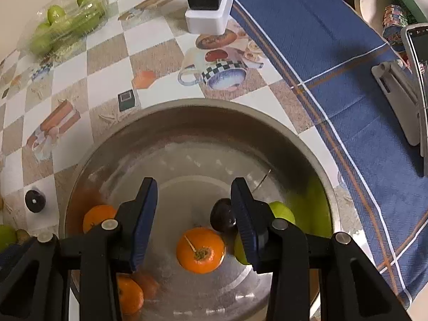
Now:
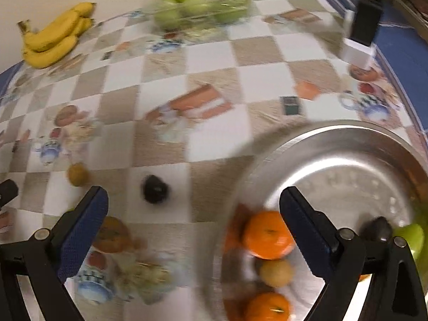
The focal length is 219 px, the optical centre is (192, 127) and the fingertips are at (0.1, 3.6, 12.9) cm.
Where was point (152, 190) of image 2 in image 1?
[32, 203]
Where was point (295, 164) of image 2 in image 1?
[125, 157]
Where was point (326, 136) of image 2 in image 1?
[141, 124]
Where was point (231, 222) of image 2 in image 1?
[70, 220]
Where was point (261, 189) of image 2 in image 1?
[102, 186]
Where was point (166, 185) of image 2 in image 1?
[42, 196]
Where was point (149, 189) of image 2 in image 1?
[30, 202]
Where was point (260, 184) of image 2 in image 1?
[98, 182]
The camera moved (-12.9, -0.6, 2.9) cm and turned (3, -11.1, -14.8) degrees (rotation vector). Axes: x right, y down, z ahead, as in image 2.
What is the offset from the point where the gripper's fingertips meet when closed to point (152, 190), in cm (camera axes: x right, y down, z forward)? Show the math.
Match in image 1: (32, 203)
Lens distortion: too large to triangulate
Depth by eye ≈ 19.6 cm
Right of the camera ≈ -3.7 cm
Down from the camera ≈ 5.8 cm
Offset = (right, down, depth) - fingertips = (-3.7, 5.8, 19.6) - (0.1, 3.6, 12.9) = (-3.8, 2.2, 6.7) cm
Would closing now pinch that exact spot? no
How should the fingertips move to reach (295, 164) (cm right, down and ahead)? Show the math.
Match in image 1: (125, 157)
Lens distortion: too large to triangulate
Depth by eye ≈ 18.1 cm
Right of the camera ≈ 9.4 cm
Down from the camera ≈ 3.4 cm
Offset = (right, down, depth) - fingertips = (9.4, 3.4, 18.1) - (0.1, 3.6, 12.9) = (9.3, -0.2, 5.2) cm
Would closing now pinch that exact spot? no
